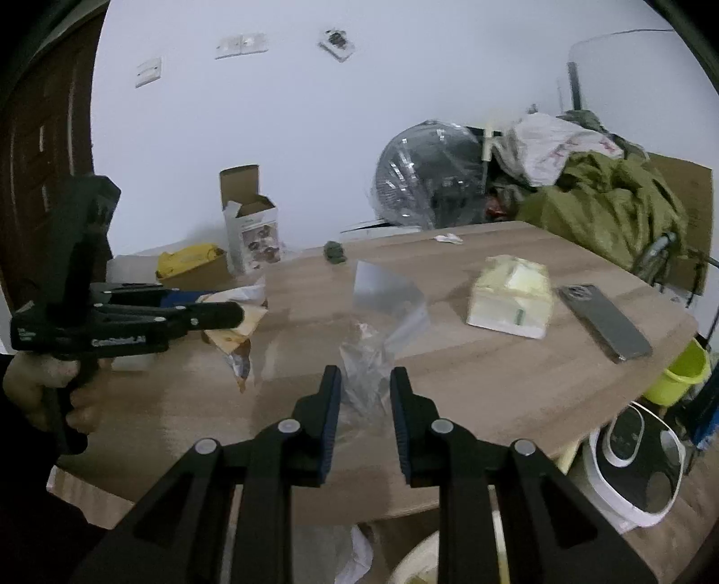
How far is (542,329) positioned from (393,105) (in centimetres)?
87.5

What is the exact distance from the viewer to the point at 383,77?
2.319 ft

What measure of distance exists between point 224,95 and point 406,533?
975 mm

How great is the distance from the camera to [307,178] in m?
0.79

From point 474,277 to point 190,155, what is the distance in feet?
2.65

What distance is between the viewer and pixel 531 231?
599mm

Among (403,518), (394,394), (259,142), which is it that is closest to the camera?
(394,394)

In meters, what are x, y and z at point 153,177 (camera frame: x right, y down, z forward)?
(-0.626, -0.364, 0.571)

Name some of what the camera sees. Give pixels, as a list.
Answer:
- clear bag (369, 359)

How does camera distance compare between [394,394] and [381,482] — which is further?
[381,482]

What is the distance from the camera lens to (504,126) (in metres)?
0.74

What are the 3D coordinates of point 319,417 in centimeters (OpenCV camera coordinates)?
(-1.5, 3.9, 8.4)

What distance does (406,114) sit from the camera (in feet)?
2.62

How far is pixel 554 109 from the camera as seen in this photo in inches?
41.02

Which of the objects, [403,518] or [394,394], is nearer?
[394,394]

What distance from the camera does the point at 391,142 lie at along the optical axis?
2.568ft

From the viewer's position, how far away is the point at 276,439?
0.230ft

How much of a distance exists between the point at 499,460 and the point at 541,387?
0.19 metres
